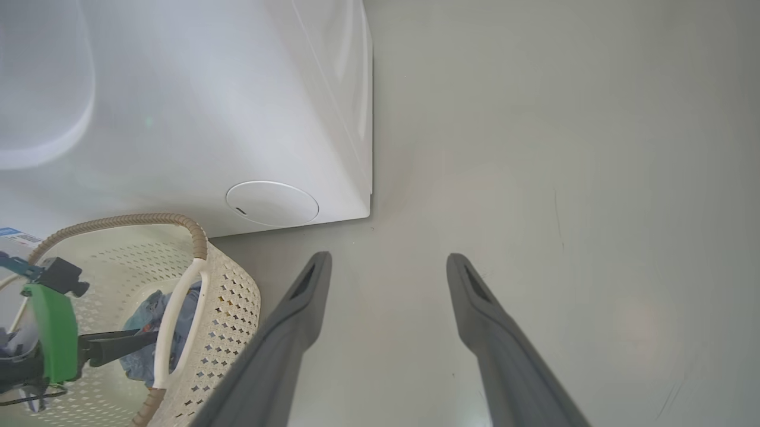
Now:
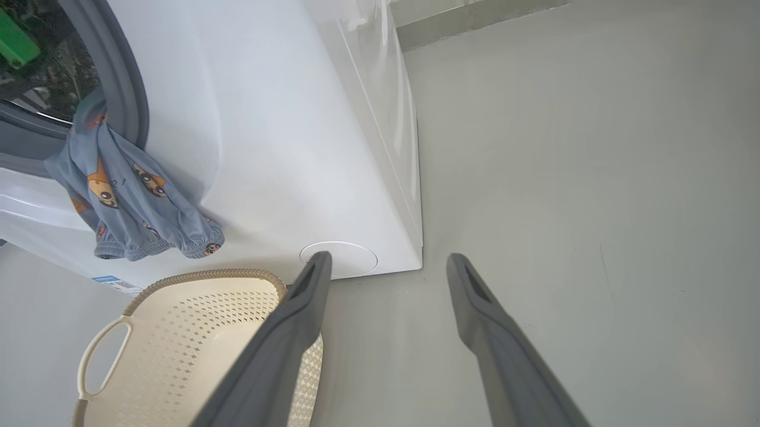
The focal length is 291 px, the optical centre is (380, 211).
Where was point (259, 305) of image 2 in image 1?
[185, 257]
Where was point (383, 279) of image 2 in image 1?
[328, 228]
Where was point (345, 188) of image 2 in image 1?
[264, 108]
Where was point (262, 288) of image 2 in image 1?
[181, 236]
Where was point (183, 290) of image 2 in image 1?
[92, 242]
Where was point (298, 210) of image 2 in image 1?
[212, 139]
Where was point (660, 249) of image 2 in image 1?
[616, 197]
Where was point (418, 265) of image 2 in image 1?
[365, 214]
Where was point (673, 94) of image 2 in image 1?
[642, 39]
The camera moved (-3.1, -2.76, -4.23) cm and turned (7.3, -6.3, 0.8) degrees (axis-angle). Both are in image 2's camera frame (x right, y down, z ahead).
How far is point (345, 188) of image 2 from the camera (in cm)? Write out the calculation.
Same point in image 1: (264, 108)
Lens distortion: small
Corrected for the turn = (264, 108) rotated by (-7.3, 6.3, -0.8) degrees = (302, 152)
Disparity in x = 302 - 345 = -43 px
Pixels from centre = 302 - 380 = -78 px
Depth = (focal length · move right - pixels from centre · move ahead) / disparity = (291 · (-3.1) - (-78) · (-4.23)) / (-43) = (-902.1 - 329.94) / (-43) = -1232.04 / (-43) = 28.7 cm
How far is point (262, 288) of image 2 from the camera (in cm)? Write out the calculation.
Same point in image 1: (181, 236)
Lens distortion: small
Corrected for the turn = (181, 236) rotated by (-7.3, 6.3, -0.8) degrees = (222, 274)
Disparity in x = 222 - 262 = -40 px
Pixels from centre = 222 - 380 = -158 px
Depth = (focal length · move right - pixels from centre · move ahead) / disparity = (291 · (-3.1) - (-158) · (-4.23)) / (-40) = (-902.1 - 668.34) / (-40) = -1570.44 / (-40) = 39.3 cm
